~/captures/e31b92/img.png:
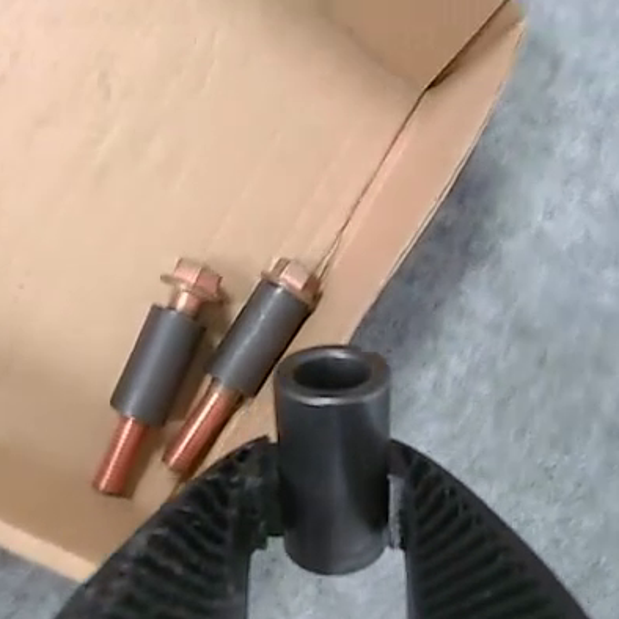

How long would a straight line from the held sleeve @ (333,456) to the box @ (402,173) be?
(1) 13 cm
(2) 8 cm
1
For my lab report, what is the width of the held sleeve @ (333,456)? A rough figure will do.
2 cm
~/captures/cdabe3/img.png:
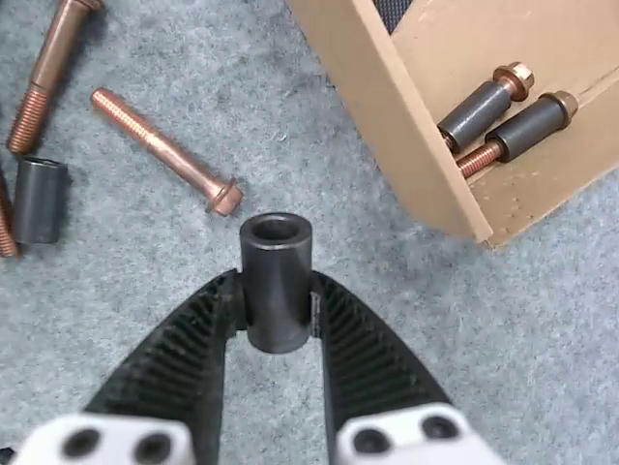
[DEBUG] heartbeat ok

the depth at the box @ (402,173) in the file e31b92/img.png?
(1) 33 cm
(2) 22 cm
2
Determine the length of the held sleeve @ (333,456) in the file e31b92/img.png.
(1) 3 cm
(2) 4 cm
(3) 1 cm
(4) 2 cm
2
